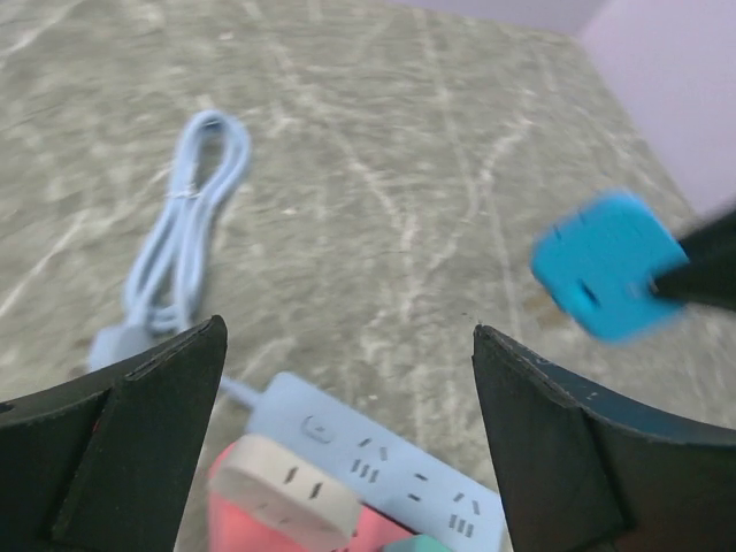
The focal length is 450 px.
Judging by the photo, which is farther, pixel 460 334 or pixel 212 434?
pixel 460 334

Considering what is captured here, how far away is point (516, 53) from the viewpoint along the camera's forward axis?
641mm

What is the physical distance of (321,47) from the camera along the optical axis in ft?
1.54

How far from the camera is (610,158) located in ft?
2.01

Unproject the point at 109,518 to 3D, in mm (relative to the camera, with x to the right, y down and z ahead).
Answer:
(-49, 45, 85)

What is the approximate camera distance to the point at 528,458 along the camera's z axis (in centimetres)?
9.8

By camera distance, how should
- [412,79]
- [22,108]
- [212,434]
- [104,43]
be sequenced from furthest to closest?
1. [412,79]
2. [104,43]
3. [22,108]
4. [212,434]

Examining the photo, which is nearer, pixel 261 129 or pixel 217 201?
pixel 217 201

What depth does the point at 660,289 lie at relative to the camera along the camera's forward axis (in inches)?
7.67

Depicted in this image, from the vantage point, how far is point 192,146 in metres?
0.31

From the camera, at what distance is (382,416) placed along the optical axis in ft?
1.02

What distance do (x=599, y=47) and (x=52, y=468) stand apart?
0.91 m

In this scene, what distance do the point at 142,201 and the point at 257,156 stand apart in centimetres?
10.0

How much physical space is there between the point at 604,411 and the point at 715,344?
0.57m

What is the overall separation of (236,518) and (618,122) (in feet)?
2.38

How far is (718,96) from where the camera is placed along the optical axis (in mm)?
616

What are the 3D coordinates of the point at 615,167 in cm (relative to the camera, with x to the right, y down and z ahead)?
(33.9, -15.2, 60.6)
